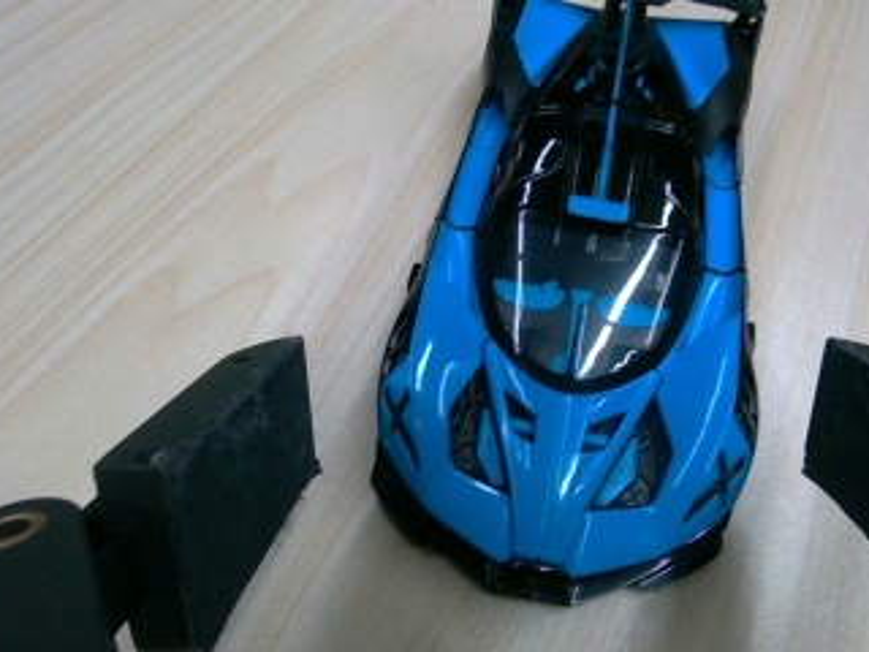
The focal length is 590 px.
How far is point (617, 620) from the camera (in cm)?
10.7
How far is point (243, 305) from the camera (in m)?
0.14
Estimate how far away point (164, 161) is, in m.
0.16
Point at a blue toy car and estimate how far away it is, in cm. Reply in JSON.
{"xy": [566, 449], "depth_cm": 10.0}
